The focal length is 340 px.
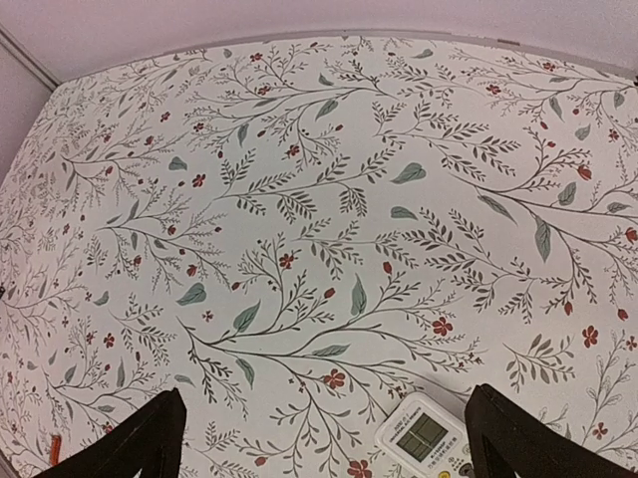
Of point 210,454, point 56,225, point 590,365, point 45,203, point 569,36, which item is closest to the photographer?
point 590,365

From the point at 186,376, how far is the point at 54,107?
2.273 feet

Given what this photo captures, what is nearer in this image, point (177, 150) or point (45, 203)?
point (177, 150)

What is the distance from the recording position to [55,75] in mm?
600

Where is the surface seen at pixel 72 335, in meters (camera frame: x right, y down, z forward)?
(-0.296, 0.116, 0.320)

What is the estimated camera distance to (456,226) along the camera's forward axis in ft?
0.865

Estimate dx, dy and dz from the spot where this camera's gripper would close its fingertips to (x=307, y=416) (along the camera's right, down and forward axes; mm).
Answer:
(-11, 85, 144)

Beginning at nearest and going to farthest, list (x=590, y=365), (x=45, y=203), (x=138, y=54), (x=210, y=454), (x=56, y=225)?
(x=590, y=365), (x=210, y=454), (x=56, y=225), (x=45, y=203), (x=138, y=54)

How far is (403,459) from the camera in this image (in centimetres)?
19.2

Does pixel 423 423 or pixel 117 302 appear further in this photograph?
pixel 117 302

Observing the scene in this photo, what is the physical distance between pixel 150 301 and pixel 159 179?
143 millimetres

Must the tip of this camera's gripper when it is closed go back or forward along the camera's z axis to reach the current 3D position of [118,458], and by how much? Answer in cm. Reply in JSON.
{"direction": "back", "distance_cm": 3.8}

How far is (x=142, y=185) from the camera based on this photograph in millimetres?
369

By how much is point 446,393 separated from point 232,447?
0.578 ft

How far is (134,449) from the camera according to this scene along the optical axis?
0.062 meters

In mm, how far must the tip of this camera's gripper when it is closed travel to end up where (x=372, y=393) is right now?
158

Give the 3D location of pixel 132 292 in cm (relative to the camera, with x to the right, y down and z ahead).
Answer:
(-19.8, 5.7, 31.8)

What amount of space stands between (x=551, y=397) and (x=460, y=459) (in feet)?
0.285

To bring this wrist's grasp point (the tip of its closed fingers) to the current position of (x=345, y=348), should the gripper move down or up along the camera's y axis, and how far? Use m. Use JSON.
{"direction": "down", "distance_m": 0.032}

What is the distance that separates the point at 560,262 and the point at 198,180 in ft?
1.168

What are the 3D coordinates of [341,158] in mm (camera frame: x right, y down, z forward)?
(20, -74, 312)

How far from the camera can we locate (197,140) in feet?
1.214

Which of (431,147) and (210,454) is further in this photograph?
(431,147)

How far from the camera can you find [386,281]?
0.859ft

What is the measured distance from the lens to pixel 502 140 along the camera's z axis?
280mm

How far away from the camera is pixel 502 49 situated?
0.320m

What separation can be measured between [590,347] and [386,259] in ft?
0.614
